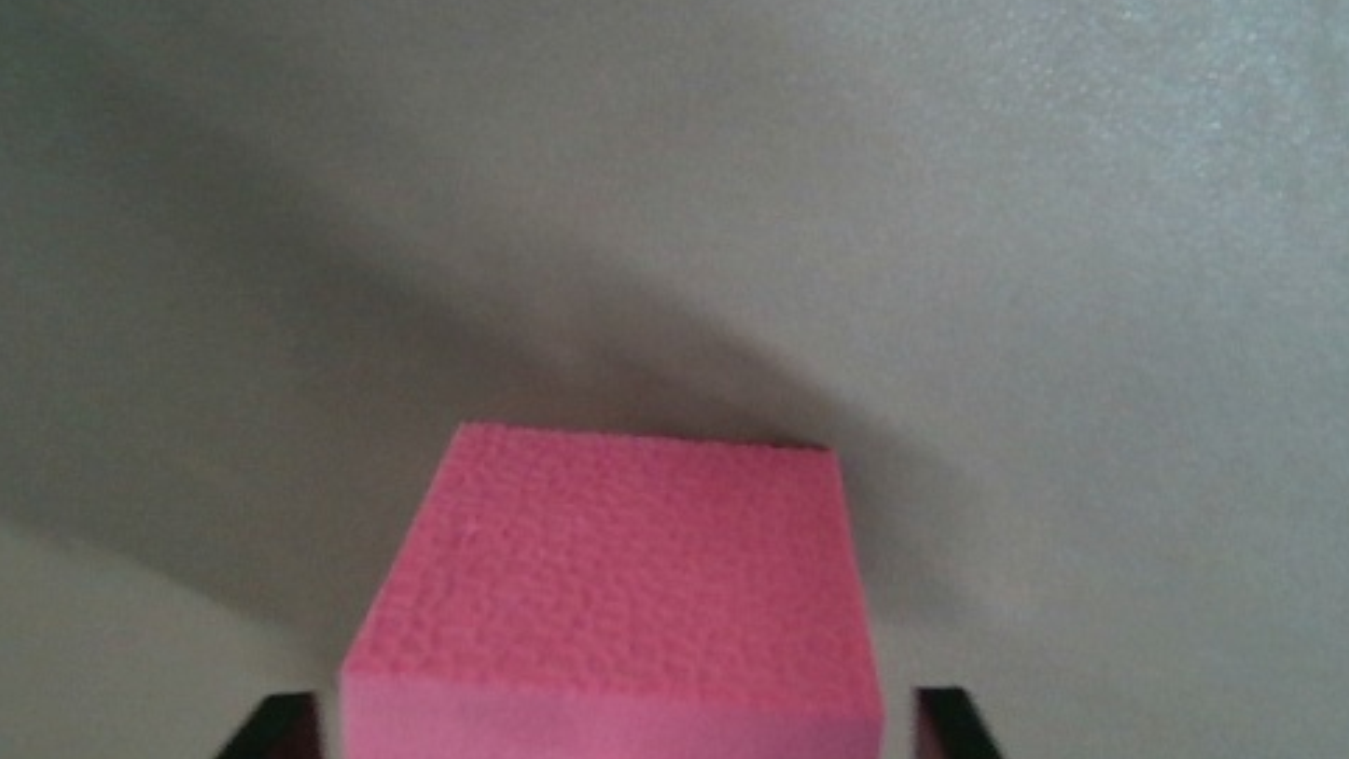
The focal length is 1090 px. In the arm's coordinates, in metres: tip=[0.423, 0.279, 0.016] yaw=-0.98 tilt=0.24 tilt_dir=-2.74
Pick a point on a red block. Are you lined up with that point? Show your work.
Red block: at (608, 693)
Going straight down, the gripper lands at: (621, 712)
Error right in the picture ≈ 0.005 m
Error up in the picture ≈ 0.035 m
Picture right, in the arm's axes = (cos(yaw), sin(yaw)) = (cos(-0.98), sin(-0.98)) = (0.557, -0.830)
Picture up, in the arm's axes = (-sin(yaw), cos(yaw)) = (0.830, 0.557)
Move = error right × picture right + error up × picture up = 0.005 × (0.557, -0.830) + 0.035 × (0.830, 0.557) = (0.032, 0.015) m
New position = tip + move = (0.423, 0.279) + (0.032, 0.015) = (0.455, 0.294) m
Distance to move = √(0.032² + 0.015²) = 0.035 m
Lined up (within 0.02 m)? 0.035 ≥ 0.02, so no
